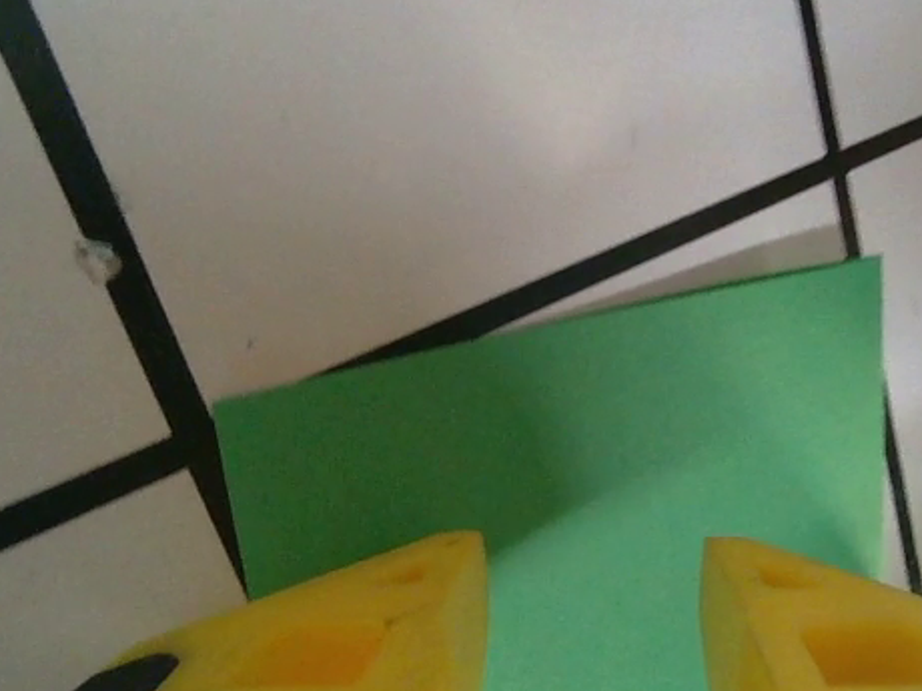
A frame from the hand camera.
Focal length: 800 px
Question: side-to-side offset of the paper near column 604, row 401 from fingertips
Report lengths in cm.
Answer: right by 0.2 cm

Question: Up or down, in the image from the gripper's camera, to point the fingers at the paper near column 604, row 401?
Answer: up

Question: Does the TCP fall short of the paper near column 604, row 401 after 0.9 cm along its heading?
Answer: yes

